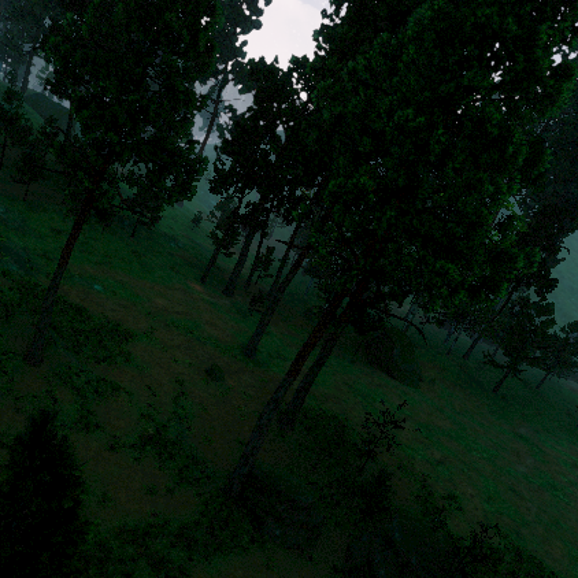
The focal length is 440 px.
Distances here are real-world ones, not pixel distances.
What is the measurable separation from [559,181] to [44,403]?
8290 centimetres

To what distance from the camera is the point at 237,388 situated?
3471 cm

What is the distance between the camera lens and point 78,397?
2347 cm

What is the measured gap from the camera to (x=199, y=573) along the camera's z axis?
59.9 feet

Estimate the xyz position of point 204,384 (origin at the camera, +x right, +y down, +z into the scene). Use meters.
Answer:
(-6.58, 7.31, 32.72)

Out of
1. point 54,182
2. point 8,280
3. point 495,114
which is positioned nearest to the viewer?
point 495,114

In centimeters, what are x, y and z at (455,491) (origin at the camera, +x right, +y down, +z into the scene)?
(1272, 1584, 3541)

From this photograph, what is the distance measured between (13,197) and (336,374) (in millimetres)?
37400

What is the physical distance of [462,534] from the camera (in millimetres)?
30260

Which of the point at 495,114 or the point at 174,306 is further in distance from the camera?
the point at 174,306

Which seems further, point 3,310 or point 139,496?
point 3,310

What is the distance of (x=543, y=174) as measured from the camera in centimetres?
2443

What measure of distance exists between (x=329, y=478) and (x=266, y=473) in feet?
25.3

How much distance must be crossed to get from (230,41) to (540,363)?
68715 millimetres

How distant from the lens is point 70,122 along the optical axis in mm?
55825

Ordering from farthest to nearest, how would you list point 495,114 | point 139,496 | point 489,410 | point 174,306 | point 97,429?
point 489,410 > point 174,306 > point 97,429 > point 139,496 > point 495,114

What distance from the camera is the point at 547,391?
70951mm

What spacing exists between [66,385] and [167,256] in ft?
106

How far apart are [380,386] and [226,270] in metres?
27.9

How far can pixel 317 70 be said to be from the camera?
3201 centimetres

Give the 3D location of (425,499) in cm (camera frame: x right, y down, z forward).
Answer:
(951, 1509, 3219)

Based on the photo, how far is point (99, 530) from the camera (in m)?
17.7

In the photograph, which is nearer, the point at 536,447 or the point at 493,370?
the point at 536,447
